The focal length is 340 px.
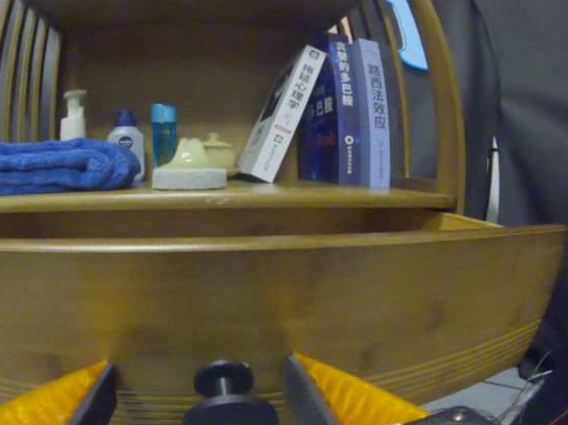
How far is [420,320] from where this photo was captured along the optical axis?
0.169m

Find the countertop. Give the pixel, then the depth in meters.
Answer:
[347,198], 0.303 meters

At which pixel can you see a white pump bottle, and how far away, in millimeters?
[72,115], 454 millimeters

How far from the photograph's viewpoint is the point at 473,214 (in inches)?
38.06

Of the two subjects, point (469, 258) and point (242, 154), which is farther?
point (242, 154)

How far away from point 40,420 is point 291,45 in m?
0.744

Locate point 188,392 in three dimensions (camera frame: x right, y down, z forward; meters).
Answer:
(-0.042, 0.102, 0.137)

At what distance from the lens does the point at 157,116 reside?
0.479 metres

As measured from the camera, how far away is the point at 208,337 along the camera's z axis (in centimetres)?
13.6

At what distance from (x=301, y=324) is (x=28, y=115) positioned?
0.515m

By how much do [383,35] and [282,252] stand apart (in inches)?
18.14

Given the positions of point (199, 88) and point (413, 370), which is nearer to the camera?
point (413, 370)

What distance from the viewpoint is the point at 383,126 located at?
0.450 m

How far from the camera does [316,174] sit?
0.552 meters

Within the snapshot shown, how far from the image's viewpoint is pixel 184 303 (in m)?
0.131

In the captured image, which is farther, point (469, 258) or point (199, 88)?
point (199, 88)

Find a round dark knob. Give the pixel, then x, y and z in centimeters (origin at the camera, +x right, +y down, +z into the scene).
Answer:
(228, 406), at (-1.7, 8.5, 10.7)

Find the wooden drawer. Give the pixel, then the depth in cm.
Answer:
[193, 303], 13.2 cm

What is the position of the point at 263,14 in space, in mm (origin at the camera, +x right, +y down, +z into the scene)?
(-9, -438, 541)

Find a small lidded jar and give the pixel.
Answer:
(215, 150)

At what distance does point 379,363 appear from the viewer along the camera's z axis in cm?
16.6

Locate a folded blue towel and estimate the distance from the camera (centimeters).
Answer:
(53, 167), 26.7 centimeters

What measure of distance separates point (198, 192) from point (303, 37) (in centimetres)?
55.5
